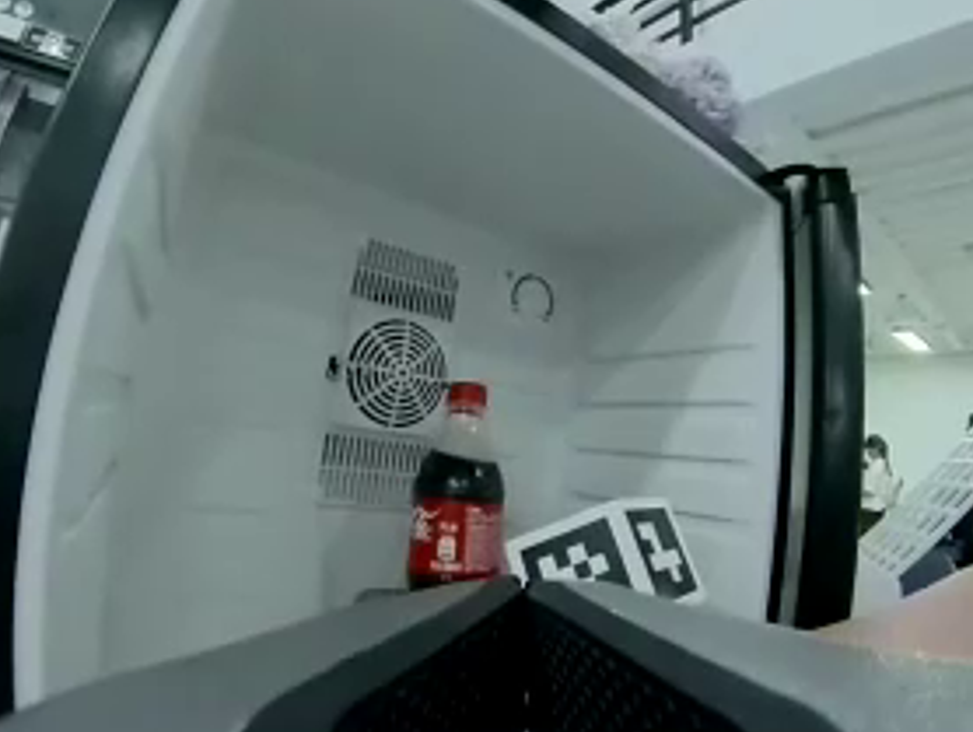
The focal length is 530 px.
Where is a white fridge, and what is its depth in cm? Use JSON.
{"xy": [257, 211], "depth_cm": 34.7}
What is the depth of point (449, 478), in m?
0.330
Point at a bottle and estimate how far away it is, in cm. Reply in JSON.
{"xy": [449, 495], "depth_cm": 32.5}
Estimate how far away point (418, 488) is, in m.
0.337
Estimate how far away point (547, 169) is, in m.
0.359
